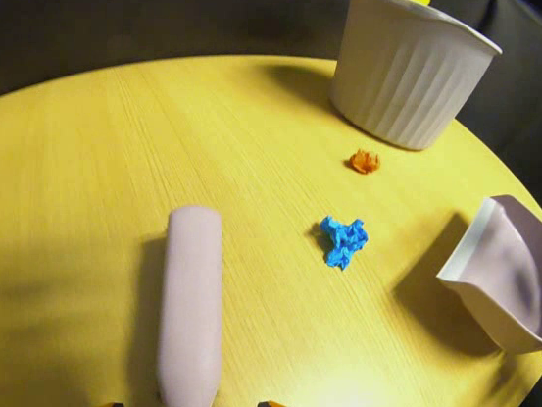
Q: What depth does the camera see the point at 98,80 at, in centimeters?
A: 38.2 cm
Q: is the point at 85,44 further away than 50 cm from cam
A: No
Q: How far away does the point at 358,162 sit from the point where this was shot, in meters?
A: 0.354 m
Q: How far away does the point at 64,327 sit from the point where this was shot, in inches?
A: 6.6 in
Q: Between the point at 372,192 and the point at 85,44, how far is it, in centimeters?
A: 43.1 cm
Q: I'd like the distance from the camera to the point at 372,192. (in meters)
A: 0.337 m
